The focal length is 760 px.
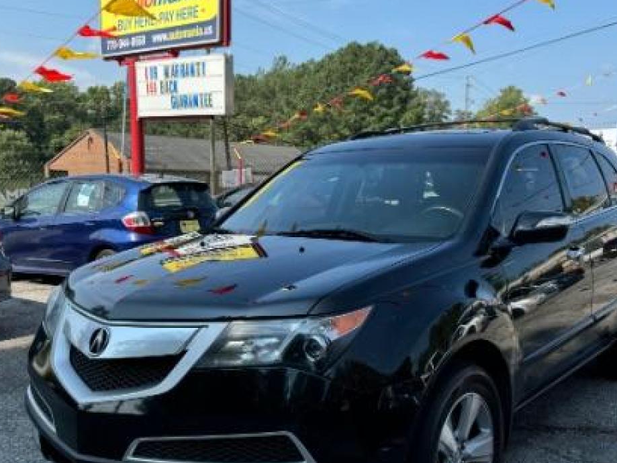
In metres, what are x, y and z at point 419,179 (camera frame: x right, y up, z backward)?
(0.56, 0.26, -3.82)

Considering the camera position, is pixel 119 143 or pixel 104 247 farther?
pixel 119 143

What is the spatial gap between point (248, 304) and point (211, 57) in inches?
651

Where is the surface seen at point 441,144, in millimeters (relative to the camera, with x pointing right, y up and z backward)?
(712, 467, -4063)

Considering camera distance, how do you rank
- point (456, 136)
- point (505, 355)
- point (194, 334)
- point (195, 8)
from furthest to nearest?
point (195, 8)
point (456, 136)
point (505, 355)
point (194, 334)

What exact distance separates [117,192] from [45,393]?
6.97 meters

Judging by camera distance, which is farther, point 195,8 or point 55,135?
point 55,135

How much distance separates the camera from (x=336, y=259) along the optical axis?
3026 mm

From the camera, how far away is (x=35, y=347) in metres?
3.25

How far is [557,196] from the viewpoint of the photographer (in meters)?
4.22

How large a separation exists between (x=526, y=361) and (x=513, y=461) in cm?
65

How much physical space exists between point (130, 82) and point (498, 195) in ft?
58.5

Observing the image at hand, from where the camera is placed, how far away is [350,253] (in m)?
3.13

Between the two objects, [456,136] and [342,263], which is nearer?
[342,263]

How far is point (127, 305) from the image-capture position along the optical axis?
9.09ft

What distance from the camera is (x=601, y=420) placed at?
4.40 metres

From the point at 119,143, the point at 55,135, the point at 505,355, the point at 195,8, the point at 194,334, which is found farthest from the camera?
the point at 55,135

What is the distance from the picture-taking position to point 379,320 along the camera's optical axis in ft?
8.58

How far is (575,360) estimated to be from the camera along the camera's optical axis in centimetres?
418

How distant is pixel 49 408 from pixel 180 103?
54.7 ft

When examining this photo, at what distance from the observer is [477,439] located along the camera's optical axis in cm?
305

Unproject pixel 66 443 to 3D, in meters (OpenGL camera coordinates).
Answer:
(-0.86, -0.76, -2.77)

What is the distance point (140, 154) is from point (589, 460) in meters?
17.6
